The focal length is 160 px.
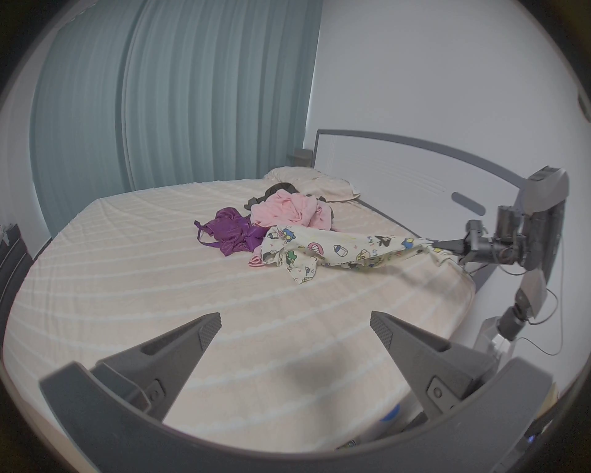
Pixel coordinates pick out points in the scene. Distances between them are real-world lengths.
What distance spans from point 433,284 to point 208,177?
174.0 cm

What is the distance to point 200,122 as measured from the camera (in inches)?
41.80

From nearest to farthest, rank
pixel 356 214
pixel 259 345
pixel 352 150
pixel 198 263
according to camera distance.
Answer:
pixel 259 345, pixel 198 263, pixel 356 214, pixel 352 150

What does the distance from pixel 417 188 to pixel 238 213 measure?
2.735 ft

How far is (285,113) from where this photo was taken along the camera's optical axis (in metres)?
1.356

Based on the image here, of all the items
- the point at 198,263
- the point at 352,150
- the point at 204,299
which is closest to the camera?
the point at 204,299

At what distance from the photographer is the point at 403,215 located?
28.47 inches

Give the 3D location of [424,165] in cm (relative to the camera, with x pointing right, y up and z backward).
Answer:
(59.9, 32.7, -57.1)

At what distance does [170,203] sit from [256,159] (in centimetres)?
99.4

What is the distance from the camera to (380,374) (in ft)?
0.717

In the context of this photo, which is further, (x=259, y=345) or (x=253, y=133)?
(x=253, y=133)

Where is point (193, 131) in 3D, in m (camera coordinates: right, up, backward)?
(-0.874, 0.907, -1.081)

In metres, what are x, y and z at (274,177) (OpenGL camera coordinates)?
(-0.160, 0.472, -1.218)

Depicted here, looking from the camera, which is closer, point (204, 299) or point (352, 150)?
point (204, 299)

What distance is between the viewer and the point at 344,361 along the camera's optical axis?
24.5cm

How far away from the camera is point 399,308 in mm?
352

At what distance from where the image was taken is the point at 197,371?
197 millimetres

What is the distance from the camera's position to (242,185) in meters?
1.035

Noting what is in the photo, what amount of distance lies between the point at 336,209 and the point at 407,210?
37.3cm

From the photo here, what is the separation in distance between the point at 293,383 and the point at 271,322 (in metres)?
0.127

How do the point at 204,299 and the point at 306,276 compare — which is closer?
the point at 204,299

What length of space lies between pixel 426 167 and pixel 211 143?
1.564 metres

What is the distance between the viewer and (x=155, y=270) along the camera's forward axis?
0.360 m
